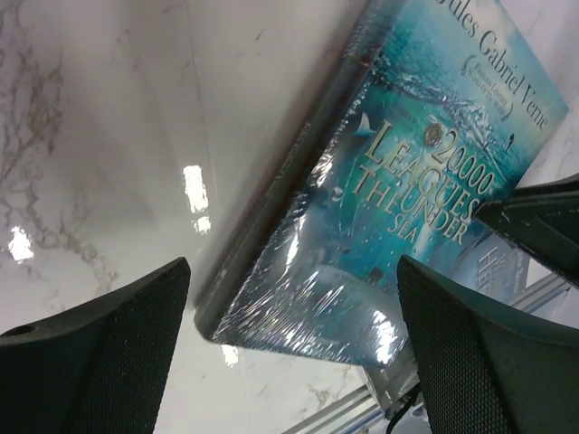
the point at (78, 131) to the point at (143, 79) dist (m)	0.03
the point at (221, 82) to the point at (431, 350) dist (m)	0.13
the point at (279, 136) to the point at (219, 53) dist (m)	0.05
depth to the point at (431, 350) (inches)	4
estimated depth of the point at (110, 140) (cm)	14
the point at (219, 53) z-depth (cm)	14
